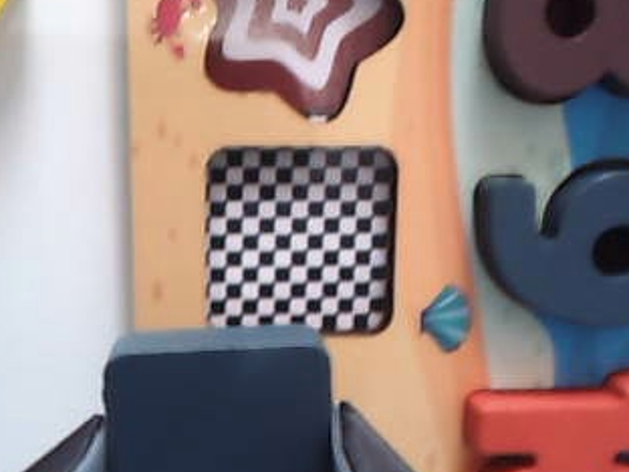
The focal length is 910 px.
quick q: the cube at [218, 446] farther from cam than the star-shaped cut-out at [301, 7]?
No.
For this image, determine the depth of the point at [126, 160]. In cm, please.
16.8 centimetres.
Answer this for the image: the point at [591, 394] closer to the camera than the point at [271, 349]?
No.
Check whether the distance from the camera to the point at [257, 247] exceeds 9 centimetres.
Yes.
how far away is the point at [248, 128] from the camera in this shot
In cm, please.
16.5 centimetres.
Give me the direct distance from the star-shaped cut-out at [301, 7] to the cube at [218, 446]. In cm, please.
8.6 centimetres.
